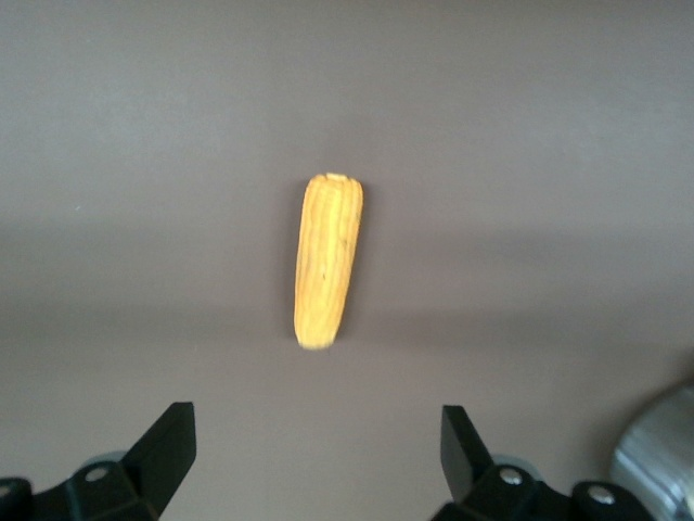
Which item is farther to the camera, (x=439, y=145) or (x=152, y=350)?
(x=152, y=350)

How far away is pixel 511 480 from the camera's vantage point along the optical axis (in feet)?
0.335

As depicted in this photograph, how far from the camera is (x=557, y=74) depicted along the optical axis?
36.2 cm

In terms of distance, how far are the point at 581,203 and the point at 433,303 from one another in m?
0.165

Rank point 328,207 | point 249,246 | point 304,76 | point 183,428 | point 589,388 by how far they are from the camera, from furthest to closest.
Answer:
point 589,388, point 249,246, point 304,76, point 328,207, point 183,428

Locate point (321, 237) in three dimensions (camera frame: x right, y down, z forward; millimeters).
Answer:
(-23, -21, 349)

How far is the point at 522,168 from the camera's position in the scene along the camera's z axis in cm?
37.9

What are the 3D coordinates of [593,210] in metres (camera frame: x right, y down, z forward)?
(0.227, -0.048, 0.387)

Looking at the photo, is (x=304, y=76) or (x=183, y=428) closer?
(x=183, y=428)

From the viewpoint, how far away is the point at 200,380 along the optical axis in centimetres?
42.9

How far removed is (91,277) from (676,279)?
1.860 feet

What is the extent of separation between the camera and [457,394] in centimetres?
43.0

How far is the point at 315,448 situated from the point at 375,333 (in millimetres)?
145

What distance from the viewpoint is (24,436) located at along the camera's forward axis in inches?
17.53

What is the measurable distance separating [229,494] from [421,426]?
0.738ft

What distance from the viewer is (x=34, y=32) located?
1.177 feet

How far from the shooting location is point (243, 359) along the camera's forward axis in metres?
0.423
